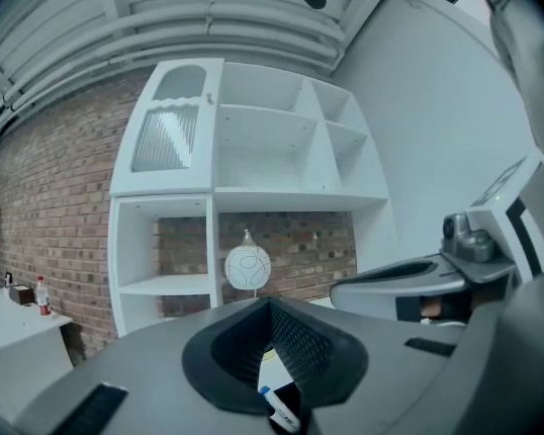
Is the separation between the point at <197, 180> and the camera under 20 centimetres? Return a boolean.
false
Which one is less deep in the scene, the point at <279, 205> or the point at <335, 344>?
the point at <335, 344>
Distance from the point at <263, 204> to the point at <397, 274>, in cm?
46.6 centimetres
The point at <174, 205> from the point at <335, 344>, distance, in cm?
48.2 centimetres
